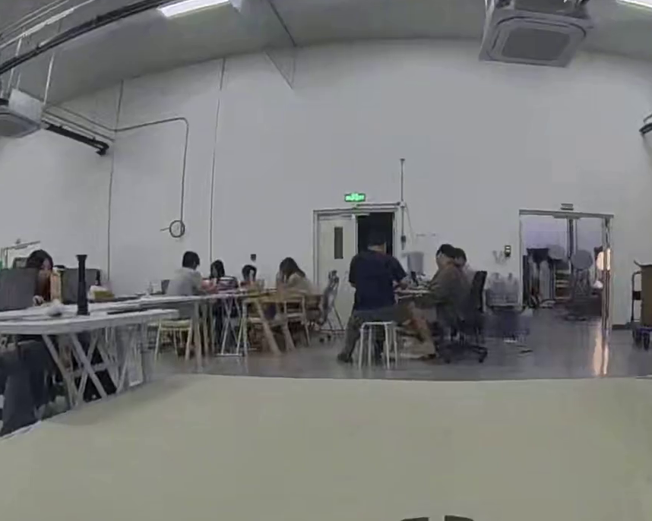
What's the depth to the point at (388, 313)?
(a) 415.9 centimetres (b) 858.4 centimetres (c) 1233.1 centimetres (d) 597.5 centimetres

a

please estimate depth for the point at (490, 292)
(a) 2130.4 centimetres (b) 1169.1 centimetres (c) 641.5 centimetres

c

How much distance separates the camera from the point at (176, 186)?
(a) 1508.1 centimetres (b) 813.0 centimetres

b

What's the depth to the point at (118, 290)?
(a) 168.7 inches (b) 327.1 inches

b

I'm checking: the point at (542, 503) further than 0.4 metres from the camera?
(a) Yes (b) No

a

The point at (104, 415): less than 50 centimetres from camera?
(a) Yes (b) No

b

